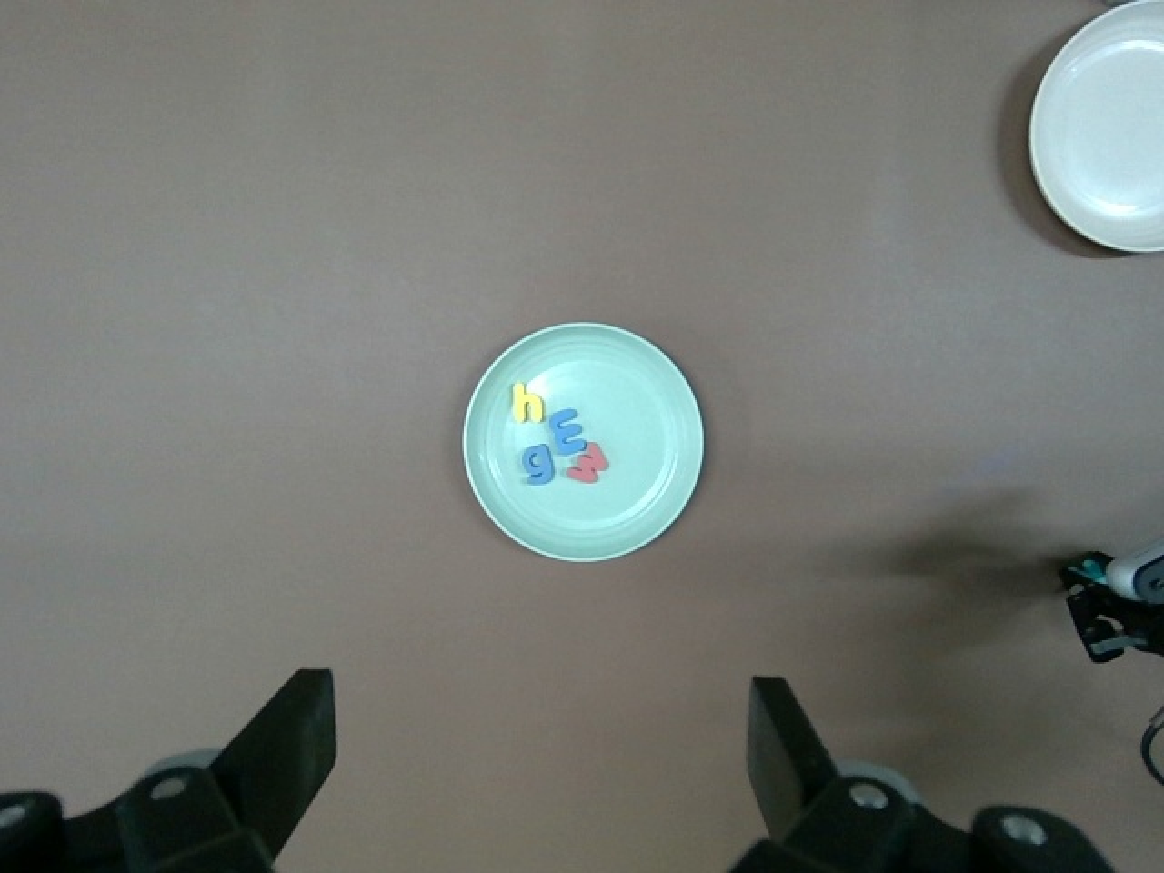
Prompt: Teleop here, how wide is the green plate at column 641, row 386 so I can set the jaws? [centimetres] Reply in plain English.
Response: Measured across, the green plate at column 641, row 386 comes to 20.2 cm.

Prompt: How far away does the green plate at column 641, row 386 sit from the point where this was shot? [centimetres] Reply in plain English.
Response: The estimated depth of the green plate at column 641, row 386 from the camera is 60.0 cm.

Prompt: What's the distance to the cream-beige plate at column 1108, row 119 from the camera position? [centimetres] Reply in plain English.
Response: In this image, the depth of the cream-beige plate at column 1108, row 119 is roughly 58.6 cm.

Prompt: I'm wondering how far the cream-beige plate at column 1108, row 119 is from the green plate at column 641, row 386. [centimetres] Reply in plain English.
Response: Going straight from the green plate at column 641, row 386 to the cream-beige plate at column 1108, row 119 covers 45.1 cm.

